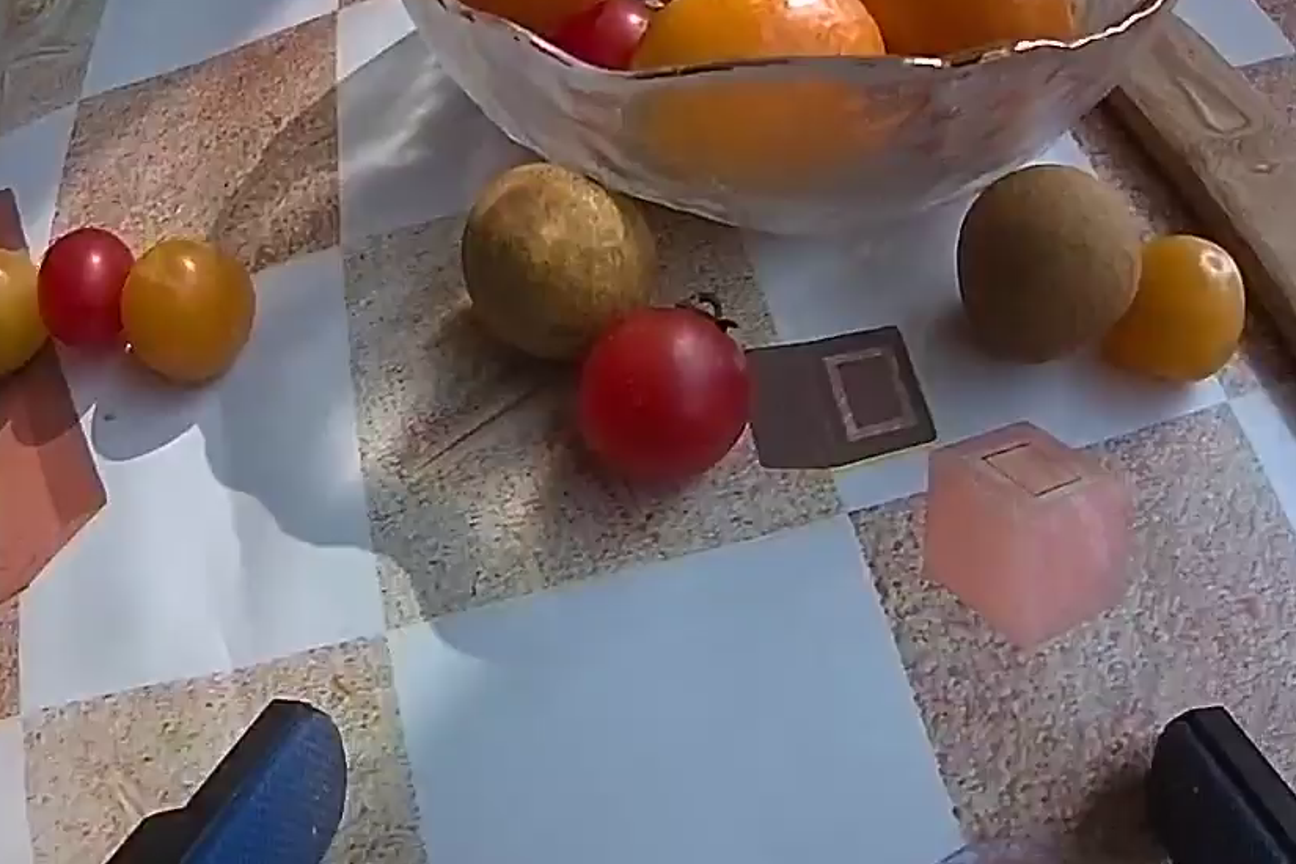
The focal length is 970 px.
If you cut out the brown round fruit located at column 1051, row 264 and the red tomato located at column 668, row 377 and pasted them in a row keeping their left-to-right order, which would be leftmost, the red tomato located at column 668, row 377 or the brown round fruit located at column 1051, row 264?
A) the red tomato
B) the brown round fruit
A) the red tomato
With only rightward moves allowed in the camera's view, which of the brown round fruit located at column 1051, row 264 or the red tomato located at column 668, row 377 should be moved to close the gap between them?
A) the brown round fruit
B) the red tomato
B) the red tomato
